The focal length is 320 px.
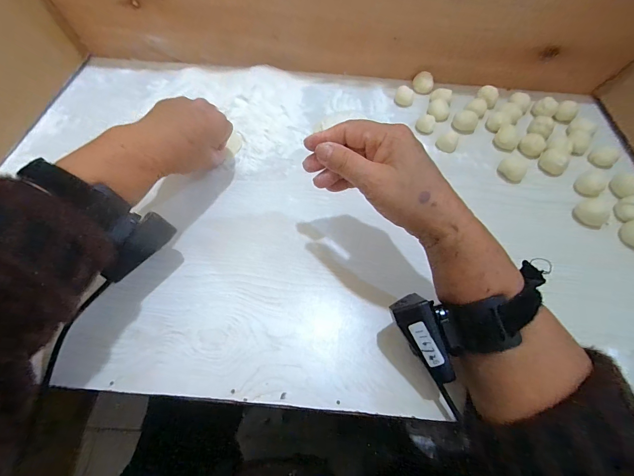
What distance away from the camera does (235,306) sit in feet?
1.070

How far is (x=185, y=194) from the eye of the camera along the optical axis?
386 millimetres

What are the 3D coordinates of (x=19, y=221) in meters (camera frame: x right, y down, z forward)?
(-0.191, -0.010, 0.206)

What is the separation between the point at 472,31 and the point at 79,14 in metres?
0.556

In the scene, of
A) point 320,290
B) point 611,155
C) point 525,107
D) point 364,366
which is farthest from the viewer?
point 525,107

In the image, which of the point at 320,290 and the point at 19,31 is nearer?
the point at 320,290

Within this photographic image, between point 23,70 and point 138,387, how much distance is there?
1.600 feet

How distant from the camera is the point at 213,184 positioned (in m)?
0.398

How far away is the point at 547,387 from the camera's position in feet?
0.711

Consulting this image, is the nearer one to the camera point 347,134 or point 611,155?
point 347,134

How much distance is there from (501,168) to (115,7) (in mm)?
566

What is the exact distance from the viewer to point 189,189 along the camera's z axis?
1.281 ft

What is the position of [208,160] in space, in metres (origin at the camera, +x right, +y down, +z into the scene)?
(-0.117, -0.083, 0.345)

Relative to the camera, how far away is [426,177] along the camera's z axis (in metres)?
0.235

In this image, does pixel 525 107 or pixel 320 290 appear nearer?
pixel 320 290

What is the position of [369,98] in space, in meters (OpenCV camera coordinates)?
(0.077, -0.206, 0.477)

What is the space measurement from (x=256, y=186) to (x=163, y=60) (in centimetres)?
29.3

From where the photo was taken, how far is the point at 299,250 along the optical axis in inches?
14.08

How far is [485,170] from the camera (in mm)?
424

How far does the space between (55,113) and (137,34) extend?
164 mm

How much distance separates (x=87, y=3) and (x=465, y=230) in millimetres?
565

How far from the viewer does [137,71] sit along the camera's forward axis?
49.8cm

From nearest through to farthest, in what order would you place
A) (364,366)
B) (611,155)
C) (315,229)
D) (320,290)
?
1. (364,366)
2. (320,290)
3. (315,229)
4. (611,155)
